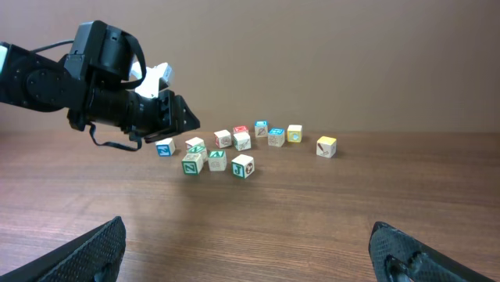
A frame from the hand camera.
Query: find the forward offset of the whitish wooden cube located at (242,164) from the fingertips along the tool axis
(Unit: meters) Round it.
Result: About 0.32 meters.
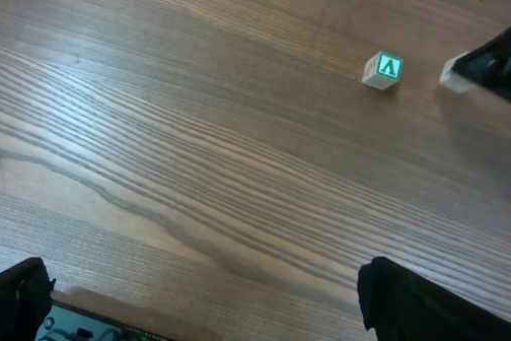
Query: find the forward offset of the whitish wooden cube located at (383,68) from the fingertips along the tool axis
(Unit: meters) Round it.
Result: About 0.31 meters.
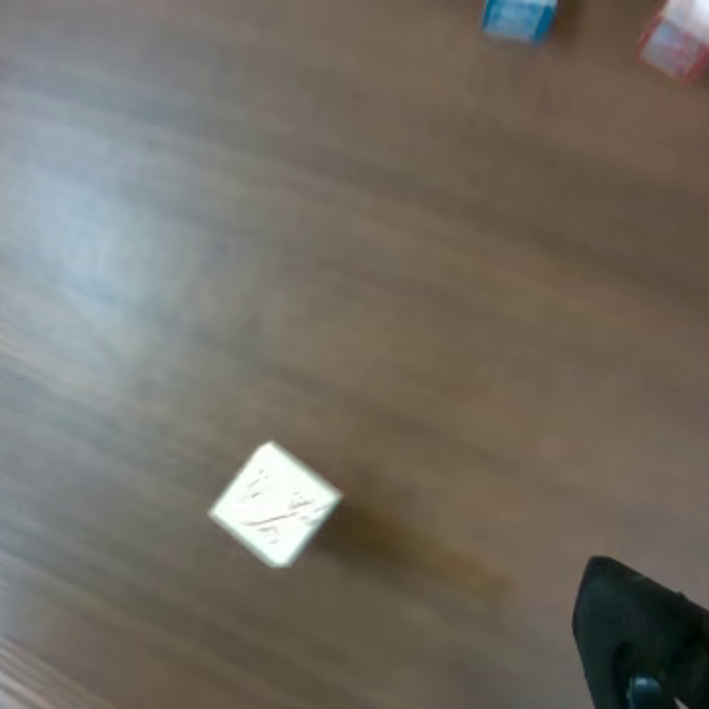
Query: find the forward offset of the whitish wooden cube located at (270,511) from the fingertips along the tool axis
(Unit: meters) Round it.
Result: About 0.10 meters.
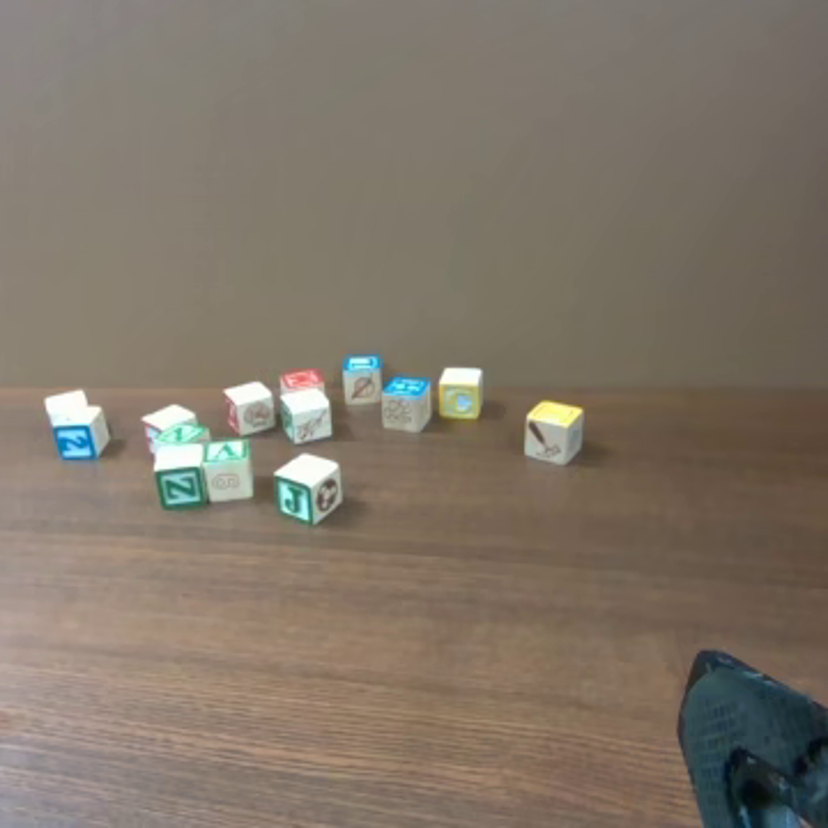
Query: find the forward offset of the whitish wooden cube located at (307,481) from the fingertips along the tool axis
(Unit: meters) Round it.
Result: About 0.33 meters.
